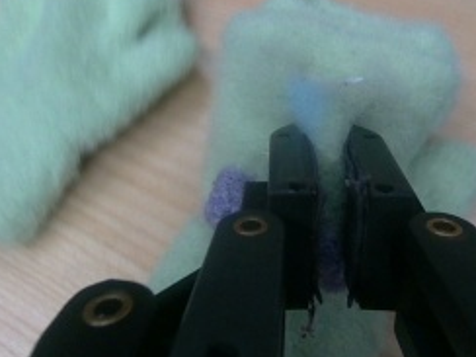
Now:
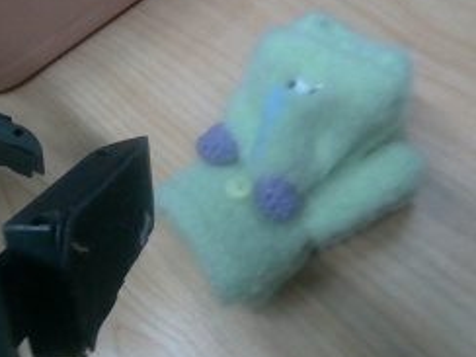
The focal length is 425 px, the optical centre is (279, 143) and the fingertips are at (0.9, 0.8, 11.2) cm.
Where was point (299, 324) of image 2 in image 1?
[83, 246]
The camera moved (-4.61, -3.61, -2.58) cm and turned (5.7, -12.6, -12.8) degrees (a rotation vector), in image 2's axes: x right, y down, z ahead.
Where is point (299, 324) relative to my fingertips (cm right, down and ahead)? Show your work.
Same point in image 1: (83, 246)
Lens distortion: small
Corrected for the turn = (83, 246) rotated by (-5.7, 12.6, 12.8) degrees = (163, 248)
Shift in x = 163 - 299 = -136 px
Pixels from centre = 163 - 279 = -116 px
Depth = (focal length * move right - pixels from centre * move ahead) / shift = (425 * (-4.61) - (-116) * (-2.58)) / (-136) = (-1959.25 - 299.28) / (-136) = -2258.53 / (-136) = 16.6 cm
Right of the camera = (x - centre x) * depth / focal length = (299 - 279) * 16.6 / 425 = 0.8 cm
Down from the camera = (y - centre y) * depth / focal length = (324 - 143) * 16.6 / 425 = 7.1 cm
From the fingertips = (right, down, depth) - fingertips = (0.8, 7.1, 16.6) - (0.9, 0.8, 11.2) = (-0.1, 6.3, 5.4) cm
Is that point where the fingertips would close? no
